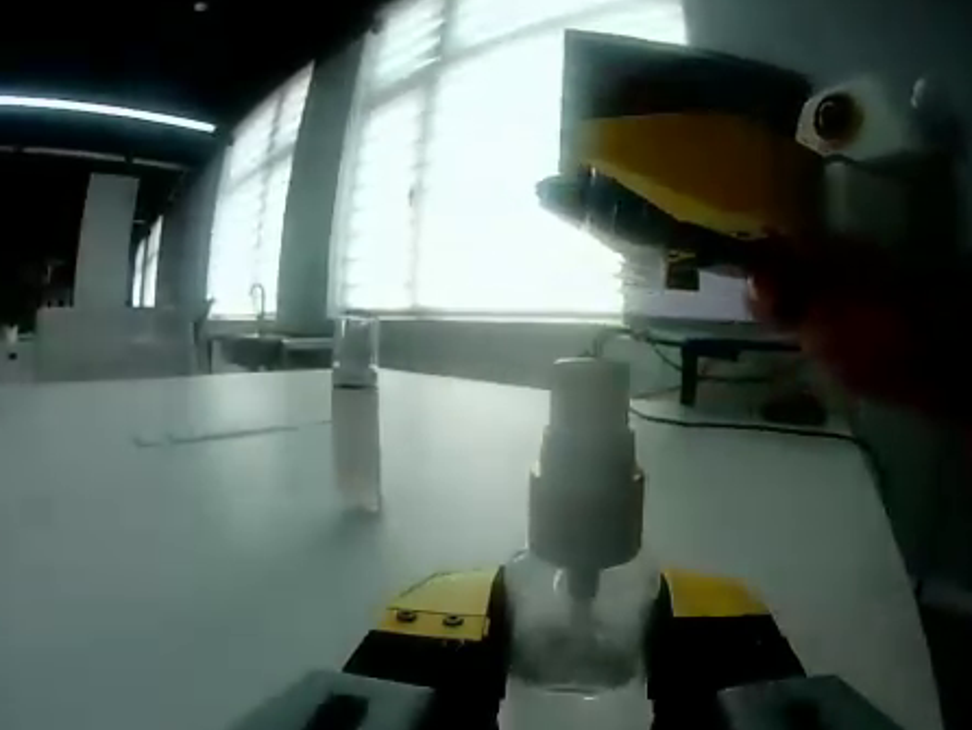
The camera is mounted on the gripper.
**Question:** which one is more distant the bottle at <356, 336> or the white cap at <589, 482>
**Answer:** The bottle.

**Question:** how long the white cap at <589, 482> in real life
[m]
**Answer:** 0.04 meters.

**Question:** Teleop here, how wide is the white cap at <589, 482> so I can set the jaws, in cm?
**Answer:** 2 centimeters.

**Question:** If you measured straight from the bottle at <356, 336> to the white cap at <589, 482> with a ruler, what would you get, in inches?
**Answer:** 9 inches.

